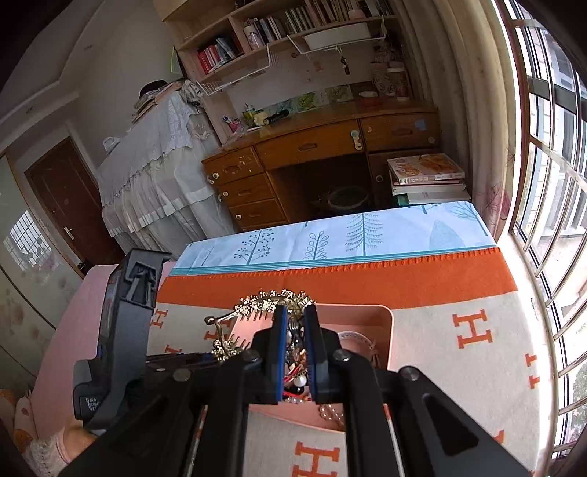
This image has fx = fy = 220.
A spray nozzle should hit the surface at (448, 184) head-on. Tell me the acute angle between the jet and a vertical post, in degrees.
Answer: 81 degrees
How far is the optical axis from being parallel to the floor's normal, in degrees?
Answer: 54 degrees
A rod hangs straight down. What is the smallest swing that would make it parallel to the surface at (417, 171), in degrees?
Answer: 87 degrees
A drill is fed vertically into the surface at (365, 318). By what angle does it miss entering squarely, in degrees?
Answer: 85 degrees
